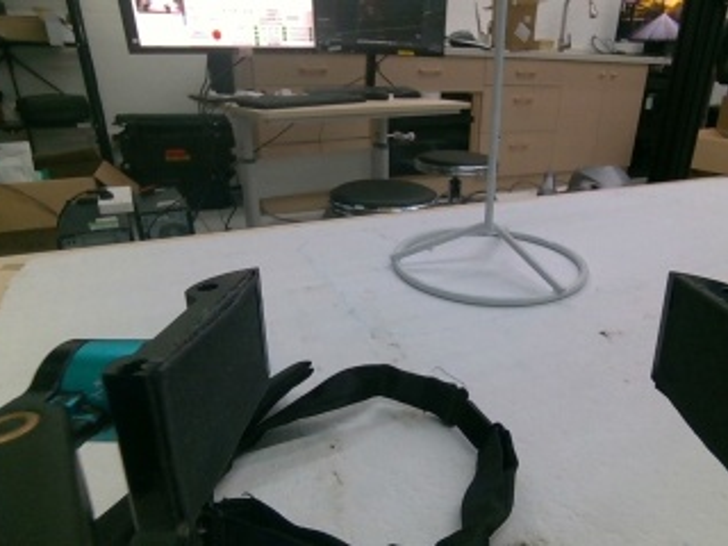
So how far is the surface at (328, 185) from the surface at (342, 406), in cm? 191.0 cm
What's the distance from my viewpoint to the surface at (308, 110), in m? 1.454 m
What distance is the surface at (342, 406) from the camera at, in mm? 198 mm
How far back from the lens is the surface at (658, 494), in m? 0.159 m
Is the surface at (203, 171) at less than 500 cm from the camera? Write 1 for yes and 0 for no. 1
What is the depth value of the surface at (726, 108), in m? 2.173 m
